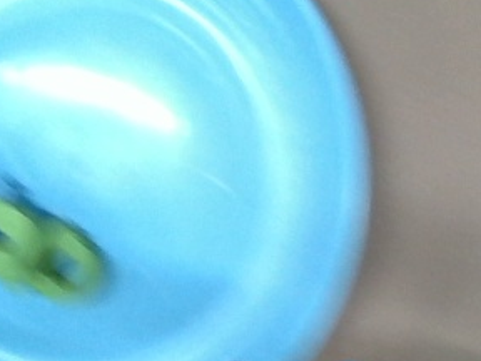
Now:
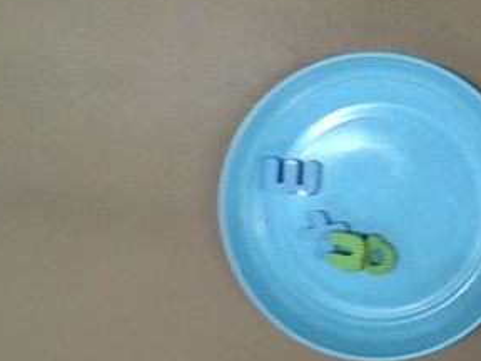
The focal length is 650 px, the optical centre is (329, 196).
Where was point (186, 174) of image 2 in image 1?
out of view
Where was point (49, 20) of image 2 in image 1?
out of view
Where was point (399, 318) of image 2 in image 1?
out of view
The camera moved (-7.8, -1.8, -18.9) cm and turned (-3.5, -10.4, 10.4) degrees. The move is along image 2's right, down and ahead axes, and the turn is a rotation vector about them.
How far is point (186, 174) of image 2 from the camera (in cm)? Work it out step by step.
Match in image 1: out of view, so can't triangulate
Depth ≈ 45.6 cm
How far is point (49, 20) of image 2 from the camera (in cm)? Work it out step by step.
Match in image 1: out of view, so can't triangulate
Depth ≈ 45.7 cm
